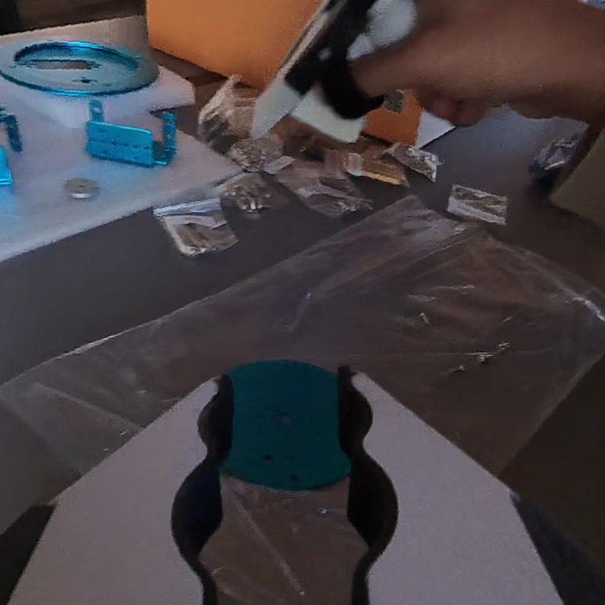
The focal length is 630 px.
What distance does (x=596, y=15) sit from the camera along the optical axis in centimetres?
34.8

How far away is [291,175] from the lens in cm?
46.4

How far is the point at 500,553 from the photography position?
0.08 meters

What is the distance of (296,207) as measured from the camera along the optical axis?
17.29 inches

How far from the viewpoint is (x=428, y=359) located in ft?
1.08

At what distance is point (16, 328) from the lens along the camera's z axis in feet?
1.02

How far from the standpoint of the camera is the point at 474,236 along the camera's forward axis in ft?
1.43
